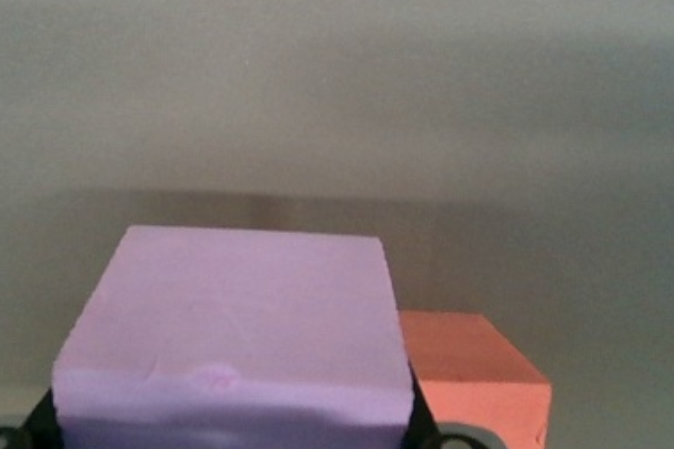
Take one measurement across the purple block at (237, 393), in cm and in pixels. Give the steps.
Physical size ≈ 6.0 cm
Endpoints: (55, 393), (412, 393)
Size in the image = 412 - 55 = 357 px
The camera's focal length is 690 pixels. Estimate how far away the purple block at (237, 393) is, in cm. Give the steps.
Distance = focal length × physical size / size in the image = 690 × 6.0 / 357 = 11.6 cm
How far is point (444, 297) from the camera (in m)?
0.238
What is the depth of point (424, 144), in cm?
22.2
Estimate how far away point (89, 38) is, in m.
0.206
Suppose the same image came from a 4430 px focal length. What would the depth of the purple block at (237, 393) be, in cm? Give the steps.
Distance = focal length × physical size / size in the image = 4430 × 6.0 / 357 = 74.5 cm
